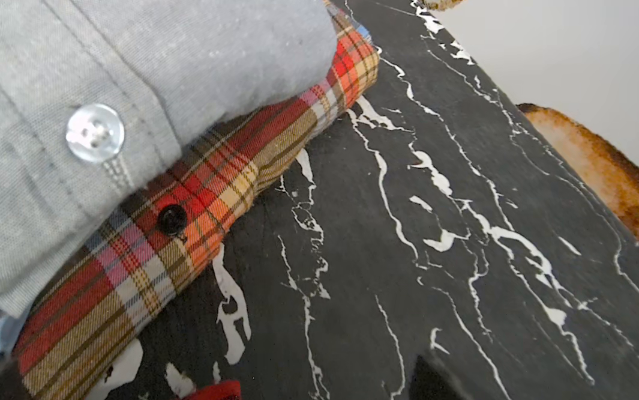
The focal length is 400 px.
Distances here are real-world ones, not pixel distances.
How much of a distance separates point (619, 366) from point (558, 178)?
3.56 inches

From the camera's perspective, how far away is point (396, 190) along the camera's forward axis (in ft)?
0.756

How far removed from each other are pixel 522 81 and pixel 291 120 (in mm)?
221

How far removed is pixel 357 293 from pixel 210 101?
0.390 ft

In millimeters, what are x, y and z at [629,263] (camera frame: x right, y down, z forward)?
(140, 24, 238)

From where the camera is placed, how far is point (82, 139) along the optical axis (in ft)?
0.251

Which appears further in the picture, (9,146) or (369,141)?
(369,141)

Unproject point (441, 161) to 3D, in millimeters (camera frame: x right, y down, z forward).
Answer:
(65, -22, 248)

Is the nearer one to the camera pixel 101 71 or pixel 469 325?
pixel 101 71

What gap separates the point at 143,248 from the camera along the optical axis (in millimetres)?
157

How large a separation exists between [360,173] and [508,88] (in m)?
0.187

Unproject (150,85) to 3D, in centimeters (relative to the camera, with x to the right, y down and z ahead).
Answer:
(-4.1, -2.6, 8.9)

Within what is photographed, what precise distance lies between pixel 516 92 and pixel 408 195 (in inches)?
6.84

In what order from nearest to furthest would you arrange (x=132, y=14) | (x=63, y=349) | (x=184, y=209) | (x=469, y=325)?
1. (x=132, y=14)
2. (x=63, y=349)
3. (x=184, y=209)
4. (x=469, y=325)

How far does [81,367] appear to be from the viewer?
0.140 m

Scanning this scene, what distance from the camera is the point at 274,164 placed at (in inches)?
7.74

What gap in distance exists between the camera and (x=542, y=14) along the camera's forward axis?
1.045 feet

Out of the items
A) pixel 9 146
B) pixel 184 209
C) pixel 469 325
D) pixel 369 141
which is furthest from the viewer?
pixel 369 141

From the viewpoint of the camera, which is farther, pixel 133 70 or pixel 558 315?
pixel 558 315

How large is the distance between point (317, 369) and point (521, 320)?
0.093 metres

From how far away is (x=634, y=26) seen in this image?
0.276m

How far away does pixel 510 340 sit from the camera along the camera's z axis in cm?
20.1

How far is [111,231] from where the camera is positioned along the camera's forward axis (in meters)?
0.158
